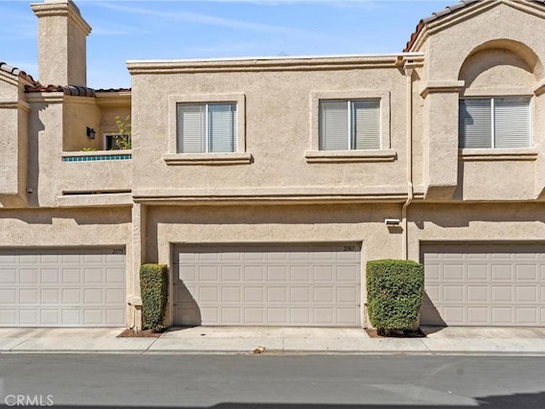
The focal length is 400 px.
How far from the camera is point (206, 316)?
10.2 meters

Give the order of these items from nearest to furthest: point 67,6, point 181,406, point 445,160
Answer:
point 181,406 < point 445,160 < point 67,6

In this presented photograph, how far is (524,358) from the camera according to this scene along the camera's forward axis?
805cm

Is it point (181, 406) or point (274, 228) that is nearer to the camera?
point (181, 406)

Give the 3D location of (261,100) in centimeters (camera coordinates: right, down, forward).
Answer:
(-28, -258, 980)

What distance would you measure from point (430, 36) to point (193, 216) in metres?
7.17

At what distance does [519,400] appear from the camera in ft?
20.2

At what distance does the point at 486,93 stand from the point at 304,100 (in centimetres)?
431

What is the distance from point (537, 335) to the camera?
9.21 m

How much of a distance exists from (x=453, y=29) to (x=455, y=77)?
45.0 inches

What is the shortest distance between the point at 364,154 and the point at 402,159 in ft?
3.07

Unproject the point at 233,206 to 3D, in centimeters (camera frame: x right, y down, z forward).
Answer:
(-99, 5, 1002)

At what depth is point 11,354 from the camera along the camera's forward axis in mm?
8650

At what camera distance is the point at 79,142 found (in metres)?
11.0

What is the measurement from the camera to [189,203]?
9.92 m

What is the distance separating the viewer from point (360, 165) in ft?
31.6

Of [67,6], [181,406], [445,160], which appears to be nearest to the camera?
[181,406]

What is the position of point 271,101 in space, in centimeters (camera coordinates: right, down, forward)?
(-2, -255, 978)

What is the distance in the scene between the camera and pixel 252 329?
9.85m

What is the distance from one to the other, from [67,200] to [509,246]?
11205mm

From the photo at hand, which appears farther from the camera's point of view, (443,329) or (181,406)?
(443,329)

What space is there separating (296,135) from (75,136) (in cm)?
604

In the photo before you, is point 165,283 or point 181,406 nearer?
point 181,406
